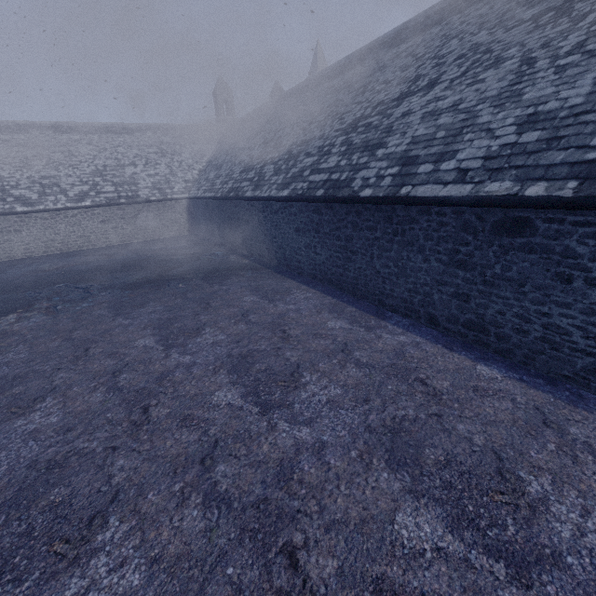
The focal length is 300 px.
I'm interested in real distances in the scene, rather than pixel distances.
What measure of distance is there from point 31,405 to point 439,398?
23.1 feet

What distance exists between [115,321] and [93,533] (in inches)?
254

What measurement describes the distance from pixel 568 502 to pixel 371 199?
20.3ft

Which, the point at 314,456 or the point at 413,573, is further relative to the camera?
the point at 314,456

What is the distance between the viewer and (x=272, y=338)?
6.97m

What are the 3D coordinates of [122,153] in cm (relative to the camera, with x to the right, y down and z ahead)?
(-1406, -1160, 2388)

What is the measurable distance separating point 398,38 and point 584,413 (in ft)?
48.0

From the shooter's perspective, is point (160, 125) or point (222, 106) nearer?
point (160, 125)

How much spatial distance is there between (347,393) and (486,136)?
18.2ft

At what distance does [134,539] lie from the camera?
312cm

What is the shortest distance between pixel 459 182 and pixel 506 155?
0.80 metres

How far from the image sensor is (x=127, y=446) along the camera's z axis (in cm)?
429

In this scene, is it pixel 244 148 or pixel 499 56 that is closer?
pixel 499 56

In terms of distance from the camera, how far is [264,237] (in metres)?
13.5

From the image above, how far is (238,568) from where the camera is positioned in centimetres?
282

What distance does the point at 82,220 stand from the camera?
20.7m

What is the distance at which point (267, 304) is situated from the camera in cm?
899

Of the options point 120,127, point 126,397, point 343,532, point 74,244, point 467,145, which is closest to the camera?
point 343,532

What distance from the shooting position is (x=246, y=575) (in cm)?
276

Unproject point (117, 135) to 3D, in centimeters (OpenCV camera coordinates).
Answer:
(-1499, -1352, 2480)

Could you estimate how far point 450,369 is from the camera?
541cm

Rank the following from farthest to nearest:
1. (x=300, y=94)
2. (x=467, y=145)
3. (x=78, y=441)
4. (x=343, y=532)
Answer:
(x=300, y=94) > (x=467, y=145) > (x=78, y=441) > (x=343, y=532)

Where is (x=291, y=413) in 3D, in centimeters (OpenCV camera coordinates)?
(-11, 181, 465)
